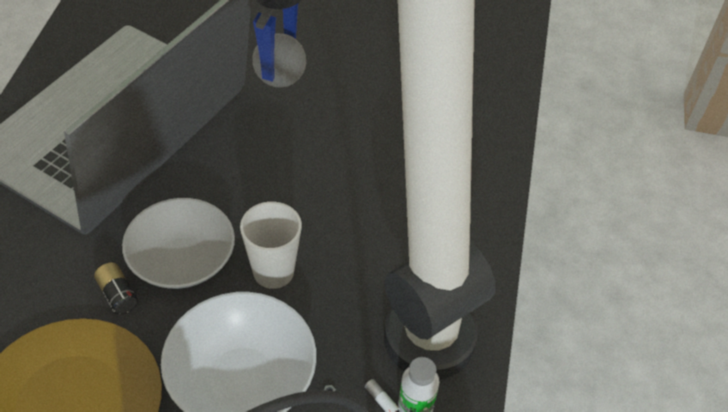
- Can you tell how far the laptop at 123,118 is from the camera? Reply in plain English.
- It's roughly 1163 mm from the lens.
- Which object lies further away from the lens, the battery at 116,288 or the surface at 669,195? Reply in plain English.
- Probably the surface at 669,195.
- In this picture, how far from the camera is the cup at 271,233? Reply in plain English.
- 1215 mm.
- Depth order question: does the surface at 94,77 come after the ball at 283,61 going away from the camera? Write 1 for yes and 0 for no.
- 1
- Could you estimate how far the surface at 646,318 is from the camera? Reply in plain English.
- Estimated at 1981 mm.
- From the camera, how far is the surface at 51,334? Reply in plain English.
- About 1147 mm from the camera.
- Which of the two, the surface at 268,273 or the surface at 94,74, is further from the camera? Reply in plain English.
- Farther: the surface at 94,74
